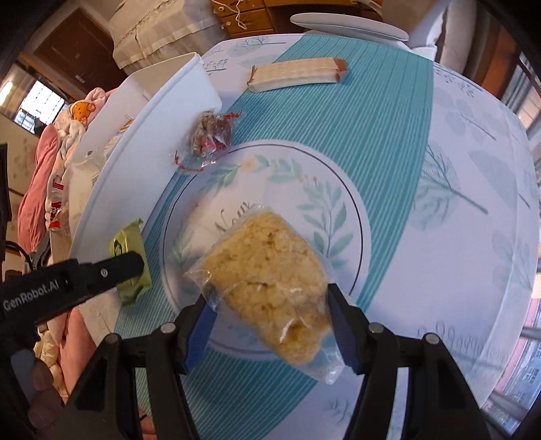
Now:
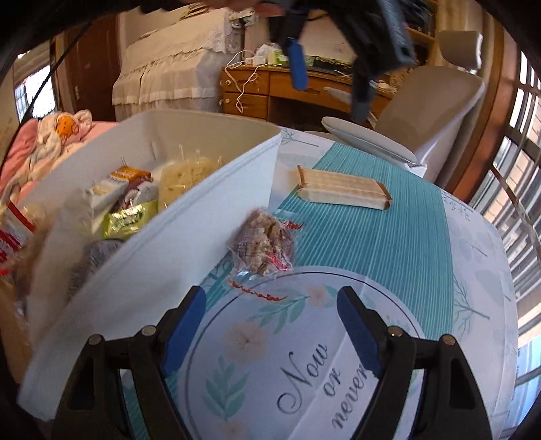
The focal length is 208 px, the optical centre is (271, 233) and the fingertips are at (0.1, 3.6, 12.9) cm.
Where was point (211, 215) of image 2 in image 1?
[155, 132]
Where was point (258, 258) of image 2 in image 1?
[197, 146]
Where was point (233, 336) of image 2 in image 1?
[189, 204]
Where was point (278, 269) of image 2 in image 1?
[216, 150]
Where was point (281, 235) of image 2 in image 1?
[215, 125]
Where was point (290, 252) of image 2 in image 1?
[226, 135]
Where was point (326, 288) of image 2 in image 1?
[256, 157]
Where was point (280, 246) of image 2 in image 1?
[212, 133]
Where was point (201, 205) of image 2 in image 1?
[143, 130]
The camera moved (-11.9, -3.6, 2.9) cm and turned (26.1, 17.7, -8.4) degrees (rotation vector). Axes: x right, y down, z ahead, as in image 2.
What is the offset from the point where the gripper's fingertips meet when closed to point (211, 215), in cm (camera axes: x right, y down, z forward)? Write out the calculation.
In image 1: (155, 132)
Lens distortion: too large to triangulate
Depth by eye: about 12.8 cm
Right of the camera = (x - centre x) * depth / focal length = (211 - 271) * 12.8 / 208 = -3.7 cm
Down from the camera = (y - centre y) * depth / focal length = (215 - 233) * 12.8 / 208 = -1.1 cm
From the fingertips = (right, down, depth) - fingertips = (-3.7, -1.1, 12.8) - (0.1, 3.6, 12.9) = (-3.8, -4.7, -0.1) cm
Between the fingers? no
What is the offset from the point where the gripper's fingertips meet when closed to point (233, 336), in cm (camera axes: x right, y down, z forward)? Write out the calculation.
In image 1: (189, 204)
Lens distortion: large, but it has little effect on this depth
Without the rotation = (189, 204) rotated by (-26.1, -17.7, 8.4) degrees = (95, 285)
Shift in x = 95 - 233 = -138 px
Pixels from centre = 95 - 271 = -176 px
Depth = (focal length * move right - pixels from centre * move ahead) / shift = (208 * (-11.9) - (-176) * 2.9) / (-138) = (-2475.2 - (-510.4)) / (-138) = -1964.8 / (-138) = 14.2 cm
Right of the camera: about -2.9 cm
Down from the camera: about 7.7 cm
From the fingertips = (right, down, depth) - fingertips = (-2.9, 7.7, 14.2) - (0.1, 3.6, 12.9) = (-3.0, 4.1, 1.3) cm
Between the fingers? no
